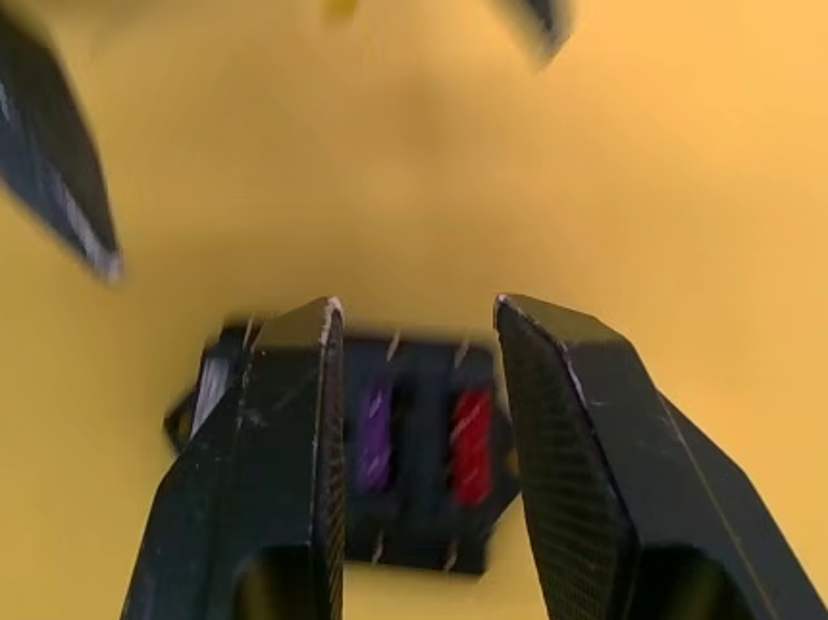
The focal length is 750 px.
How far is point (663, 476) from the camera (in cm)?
6.3
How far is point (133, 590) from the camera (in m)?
0.059
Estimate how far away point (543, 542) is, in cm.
8.0
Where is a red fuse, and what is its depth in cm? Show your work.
Position in the image: (472, 416)
Endpoints: (471, 391), (471, 505)
Size in the image = 505 - 391 = 114 px
Actual size: about 2.5 cm
Distance = focal length * actual size / size in the image = 750 * 2.5 / 114 = 16.4 cm
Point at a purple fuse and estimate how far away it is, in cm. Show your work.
Position in the image: (378, 416)
Endpoints: (373, 492), (378, 388)
Size in the image = sqrt((378 - 373)^2 + (492 - 388)^2) = 104 px
Actual size: about 2.3 cm
Distance = focal length * actual size / size in the image = 750 * 2.3 / 104 = 16.6 cm
